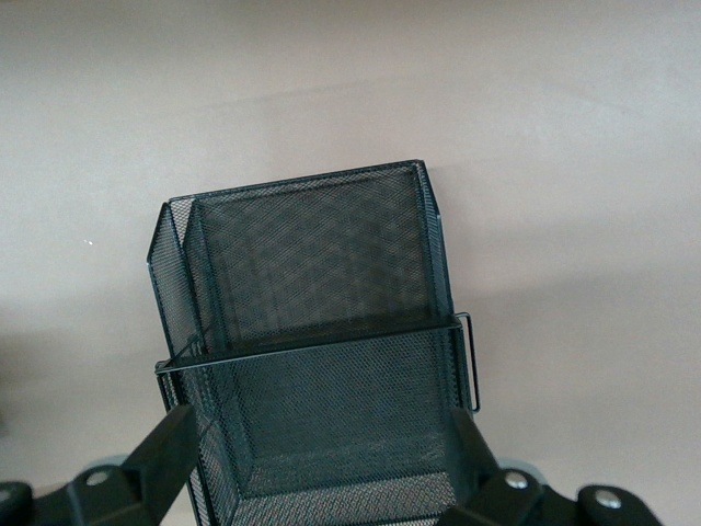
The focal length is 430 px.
[request] How far is it from the spot at x=359, y=77 over to the spot at x=127, y=361?
A) 41.6 centimeters B) 10.7 centimeters C) 82.0 centimeters D) 21.1 centimeters
[reply] A) 41.6 centimeters
[request] How far is the spot at x=260, y=480 away from the spot at x=456, y=164?
A) 26.9 centimeters B) 42.1 centimeters
[reply] B) 42.1 centimeters
[request] What's the camera's distance to the spot at x=375, y=138?
A) 20.8 centimeters B) 98.8 centimeters C) 45.3 centimeters D) 9.5 centimeters
[reply] C) 45.3 centimeters
[request] Where along the depth axis is the spot at x=127, y=361, counting from the camera?
A) 49.5 centimeters B) 74.6 centimeters C) 112.5 centimeters
[reply] A) 49.5 centimeters
